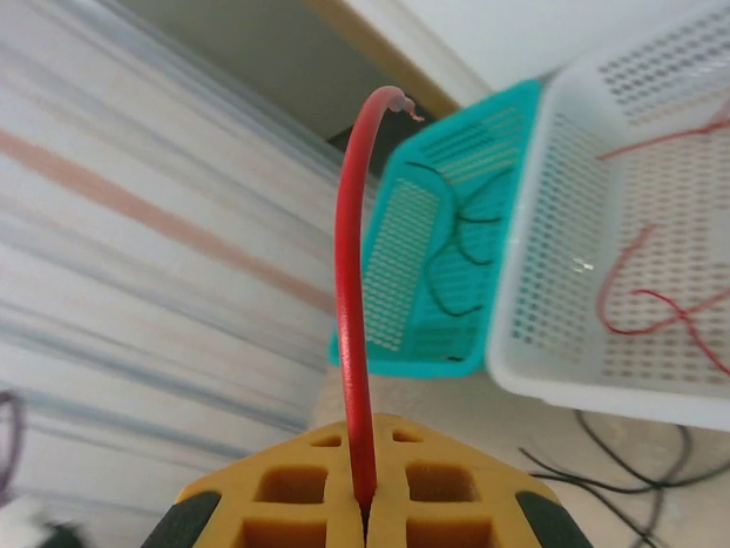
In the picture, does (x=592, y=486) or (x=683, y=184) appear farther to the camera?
(x=683, y=184)

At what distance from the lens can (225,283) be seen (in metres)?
0.773

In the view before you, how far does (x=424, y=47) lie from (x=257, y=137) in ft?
1.076

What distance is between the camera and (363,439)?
6.4cm

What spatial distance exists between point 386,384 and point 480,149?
1.154 ft

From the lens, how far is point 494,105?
0.560m

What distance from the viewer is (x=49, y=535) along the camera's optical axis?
18.0 centimetres

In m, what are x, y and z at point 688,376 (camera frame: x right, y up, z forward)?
(0.252, -0.079, 0.357)

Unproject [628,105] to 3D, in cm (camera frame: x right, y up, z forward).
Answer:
(27.2, 17.4, 47.2)

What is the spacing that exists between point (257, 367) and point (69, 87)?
1.677 feet

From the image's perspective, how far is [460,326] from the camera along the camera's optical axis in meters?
0.579

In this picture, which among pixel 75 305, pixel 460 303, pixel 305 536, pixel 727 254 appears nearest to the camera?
pixel 305 536

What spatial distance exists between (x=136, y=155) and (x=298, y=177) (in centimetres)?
27.5

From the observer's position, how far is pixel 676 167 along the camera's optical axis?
439 mm

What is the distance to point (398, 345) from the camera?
0.642 metres

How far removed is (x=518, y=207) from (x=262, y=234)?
19.60 inches

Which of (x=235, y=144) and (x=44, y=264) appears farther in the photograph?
(x=235, y=144)

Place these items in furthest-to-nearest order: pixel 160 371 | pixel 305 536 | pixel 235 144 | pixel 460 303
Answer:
pixel 235 144 → pixel 160 371 → pixel 460 303 → pixel 305 536

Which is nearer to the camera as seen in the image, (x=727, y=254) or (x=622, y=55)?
(x=727, y=254)

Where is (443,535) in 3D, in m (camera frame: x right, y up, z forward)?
(0.010, -0.035, 0.061)

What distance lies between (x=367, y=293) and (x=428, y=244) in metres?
0.129

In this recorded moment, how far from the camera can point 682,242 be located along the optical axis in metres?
0.404

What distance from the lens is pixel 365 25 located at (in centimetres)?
65.7
